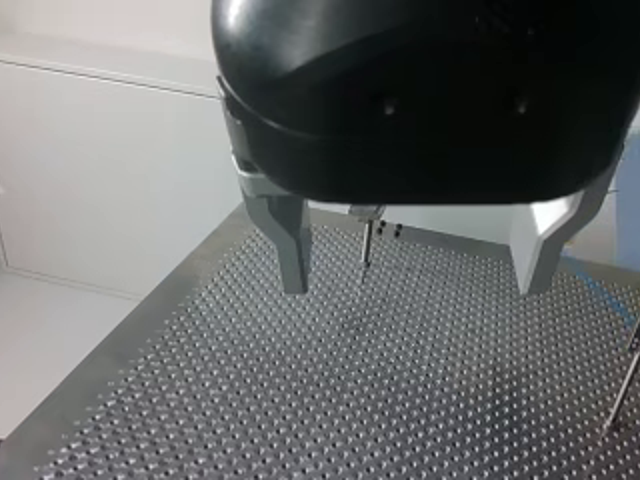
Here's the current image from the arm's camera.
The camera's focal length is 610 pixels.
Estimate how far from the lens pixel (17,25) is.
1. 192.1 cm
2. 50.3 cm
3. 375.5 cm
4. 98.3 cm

1. 192.1 cm

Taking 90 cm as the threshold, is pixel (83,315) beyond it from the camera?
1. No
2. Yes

2. Yes

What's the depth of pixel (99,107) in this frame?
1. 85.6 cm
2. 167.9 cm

2. 167.9 cm

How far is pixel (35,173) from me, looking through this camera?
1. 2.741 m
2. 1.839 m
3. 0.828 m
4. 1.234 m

2. 1.839 m

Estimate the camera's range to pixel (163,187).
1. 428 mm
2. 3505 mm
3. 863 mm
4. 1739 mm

4. 1739 mm

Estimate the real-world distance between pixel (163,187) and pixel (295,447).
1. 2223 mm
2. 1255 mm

2. 1255 mm

